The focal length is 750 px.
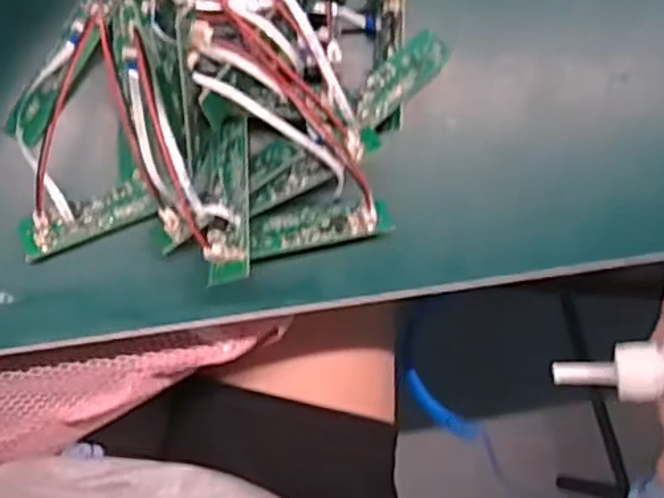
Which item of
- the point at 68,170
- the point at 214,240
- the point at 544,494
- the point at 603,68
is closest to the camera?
the point at 214,240

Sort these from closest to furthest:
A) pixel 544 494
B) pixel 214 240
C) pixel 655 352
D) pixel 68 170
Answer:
pixel 655 352 < pixel 214 240 < pixel 68 170 < pixel 544 494

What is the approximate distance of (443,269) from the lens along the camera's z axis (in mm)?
407

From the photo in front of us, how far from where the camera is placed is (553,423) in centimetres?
60.1

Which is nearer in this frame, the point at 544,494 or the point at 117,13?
the point at 117,13

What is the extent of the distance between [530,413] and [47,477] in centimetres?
38.7

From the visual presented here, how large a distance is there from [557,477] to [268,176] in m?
0.373

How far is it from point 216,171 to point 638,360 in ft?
0.649

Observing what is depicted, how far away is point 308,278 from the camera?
0.381 m

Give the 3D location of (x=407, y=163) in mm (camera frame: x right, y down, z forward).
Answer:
(39, -45, 402)

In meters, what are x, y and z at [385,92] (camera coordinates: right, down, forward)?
(0.025, -0.078, 0.374)

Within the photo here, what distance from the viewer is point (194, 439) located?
19.66 inches

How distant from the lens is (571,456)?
0.589 m

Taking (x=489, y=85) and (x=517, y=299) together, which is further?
(x=517, y=299)

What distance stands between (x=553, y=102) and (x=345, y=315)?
0.189m

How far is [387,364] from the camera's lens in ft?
1.768

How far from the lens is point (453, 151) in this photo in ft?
1.341

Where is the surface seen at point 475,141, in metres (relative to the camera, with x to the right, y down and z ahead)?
(0.076, -0.059, 0.415)

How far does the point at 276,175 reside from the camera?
1.187ft

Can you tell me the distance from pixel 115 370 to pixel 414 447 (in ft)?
1.162

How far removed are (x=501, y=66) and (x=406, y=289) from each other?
5.20 inches

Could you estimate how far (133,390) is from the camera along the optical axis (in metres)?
0.408
